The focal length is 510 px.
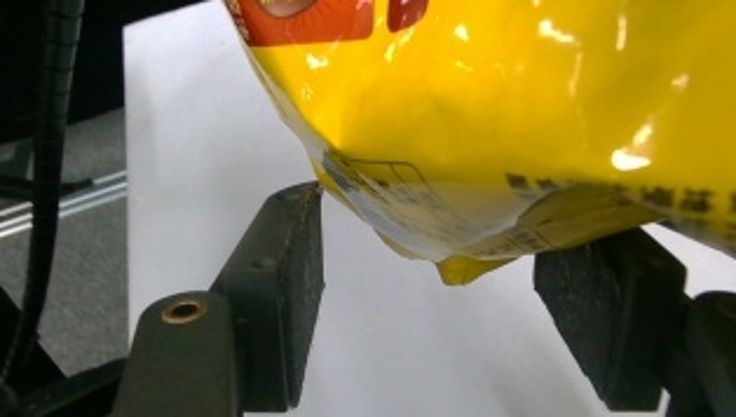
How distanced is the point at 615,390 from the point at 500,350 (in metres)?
0.096

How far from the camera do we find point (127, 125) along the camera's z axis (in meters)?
0.276

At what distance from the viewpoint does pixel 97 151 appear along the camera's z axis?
1275mm

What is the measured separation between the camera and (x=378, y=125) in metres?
0.064

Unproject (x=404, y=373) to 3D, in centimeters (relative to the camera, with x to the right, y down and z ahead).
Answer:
(1.2, 5.5, 17.1)

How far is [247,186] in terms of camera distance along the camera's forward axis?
233 mm

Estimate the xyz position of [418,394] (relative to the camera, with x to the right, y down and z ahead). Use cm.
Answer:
(1.7, 6.0, 16.6)

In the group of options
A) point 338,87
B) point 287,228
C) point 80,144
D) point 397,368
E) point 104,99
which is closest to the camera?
point 338,87

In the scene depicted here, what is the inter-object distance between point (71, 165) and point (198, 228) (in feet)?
4.031

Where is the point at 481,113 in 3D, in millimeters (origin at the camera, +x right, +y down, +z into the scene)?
(13, -11, 56)

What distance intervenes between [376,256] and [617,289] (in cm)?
13.2

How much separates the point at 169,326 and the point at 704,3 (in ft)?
0.217

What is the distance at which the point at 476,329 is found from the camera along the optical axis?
0.176 metres

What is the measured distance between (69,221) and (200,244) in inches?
43.44

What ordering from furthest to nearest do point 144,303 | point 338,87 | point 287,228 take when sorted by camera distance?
point 144,303, point 287,228, point 338,87

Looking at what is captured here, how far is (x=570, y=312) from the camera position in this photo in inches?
3.50

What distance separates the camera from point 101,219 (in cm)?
114.1

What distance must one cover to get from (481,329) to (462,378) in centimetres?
1.8

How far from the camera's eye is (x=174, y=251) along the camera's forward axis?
218mm

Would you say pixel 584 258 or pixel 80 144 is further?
pixel 80 144

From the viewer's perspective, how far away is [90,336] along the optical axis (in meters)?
0.968

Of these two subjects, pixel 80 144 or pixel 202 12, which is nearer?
pixel 202 12

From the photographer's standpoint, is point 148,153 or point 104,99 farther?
point 104,99
